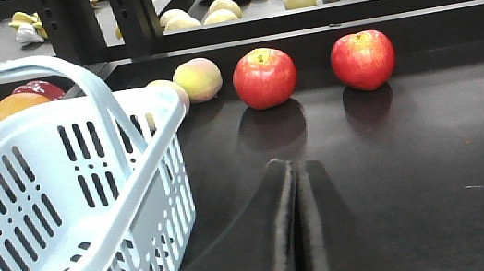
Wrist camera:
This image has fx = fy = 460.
Seen from the camera, the red apple at column 265, row 75 lies at a depth of 67.4 cm.
The real-world width of the red apple at column 265, row 75 is close to 9.6 cm.
